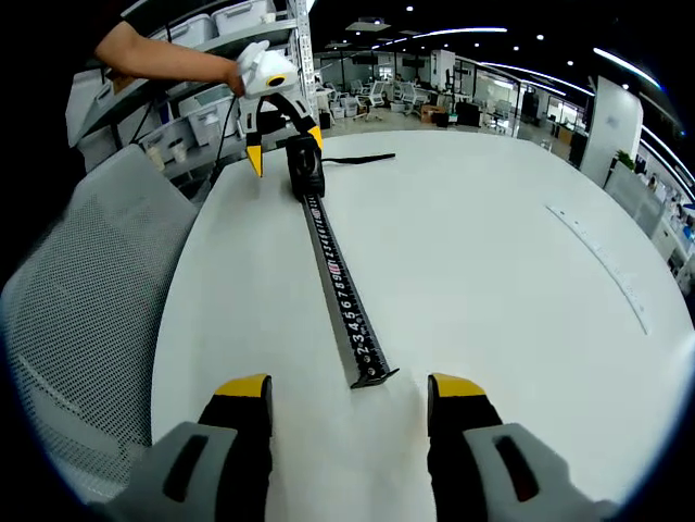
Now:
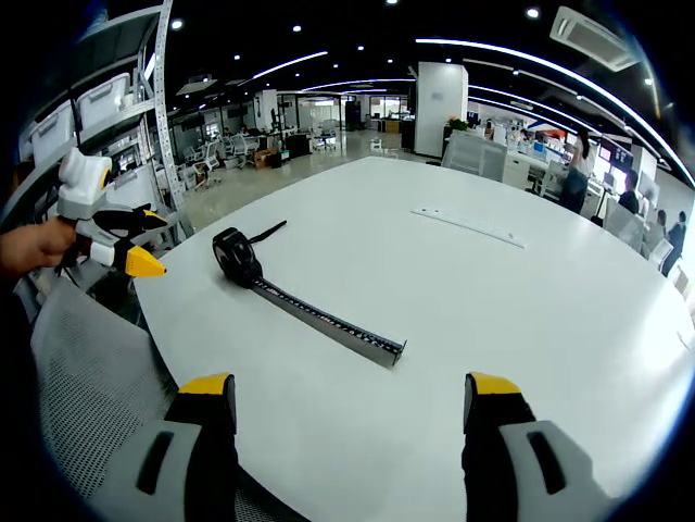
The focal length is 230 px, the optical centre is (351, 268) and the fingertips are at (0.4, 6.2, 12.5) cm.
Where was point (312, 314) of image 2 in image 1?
[326, 255]
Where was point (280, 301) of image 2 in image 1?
[313, 226]
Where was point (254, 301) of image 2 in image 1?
[296, 217]
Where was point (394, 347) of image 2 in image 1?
[376, 365]
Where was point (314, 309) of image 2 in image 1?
[337, 251]
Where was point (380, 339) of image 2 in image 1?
[371, 340]
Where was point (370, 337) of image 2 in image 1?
[362, 328]
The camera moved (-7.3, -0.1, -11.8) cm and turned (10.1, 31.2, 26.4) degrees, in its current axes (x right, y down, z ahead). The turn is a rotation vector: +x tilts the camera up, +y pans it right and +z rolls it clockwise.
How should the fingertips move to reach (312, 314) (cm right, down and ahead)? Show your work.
Same point in image 1: (326, 255)
Lens distortion: small
With the camera's turn undone = (326, 255) rotated by (-10.1, -31.2, -26.4) degrees = (186, 347)
Disparity in x = 186 - 312 = -126 px
Pixels from centre = 186 - 351 = -165 px
Depth = (focal length × move right - pixels from centre × move ahead) / disparity = (230 × (-7.3) - (-165) × (-11.8)) / (-126) = (-1679 - 1947) / (-126) = -3626 / (-126) = 28.8 cm
Right of the camera ≈ -5.1 cm
Down from the camera ≈ 5.9 cm
Offset = (right, down, depth) - fingertips = (-5.1, 5.9, 28.8) - (0.4, 6.2, 12.5) = (-5.5, -0.3, 16.3) cm
Is that point where the fingertips would close? no
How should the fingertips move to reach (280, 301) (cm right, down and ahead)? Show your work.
Same point in image 1: (313, 226)
Lens distortion: small
With the camera's turn undone = (313, 226) rotated by (-10.1, -31.2, -26.4) degrees = (149, 323)
Disparity in x = 149 - 280 = -131 px
Pixels from centre = 149 - 351 = -202 px
Depth = (focal length × move right - pixels from centre × move ahead) / disparity = (230 × (-7.3) - (-202) × (-11.8)) / (-131) = (-1679 - 2383.6) / (-131) = -4062.6 / (-131) = 31.0 cm
Right of the camera ≈ -10.0 cm
Down from the camera ≈ 4.6 cm
Offset = (right, down, depth) - fingertips = (-10.0, 4.6, 31.0) - (0.4, 6.2, 12.5) = (-10.4, -1.6, 18.5) cm
Is that point where the fingertips would close? no
